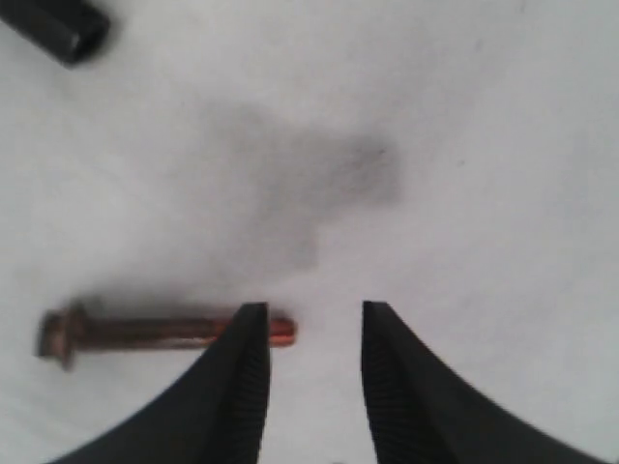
What distance separates the bolt @ <146, 333> from the camera in cm?
~14.7 centimeters.
depth of the table @ <484, 145>
Report lengths in cm.
~16.5 centimeters.
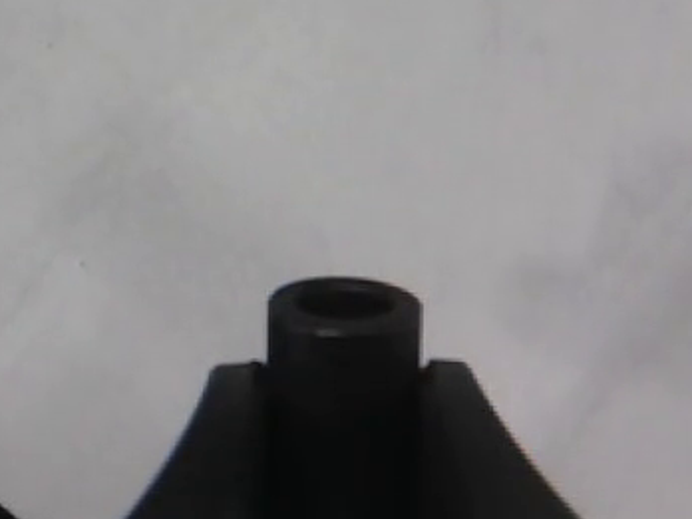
What distance separates point <420, 100> from the camera in cm?
~27.3 centimeters.
depth of point <78, 251>
Report lengths in cm.
~28.2 centimeters.
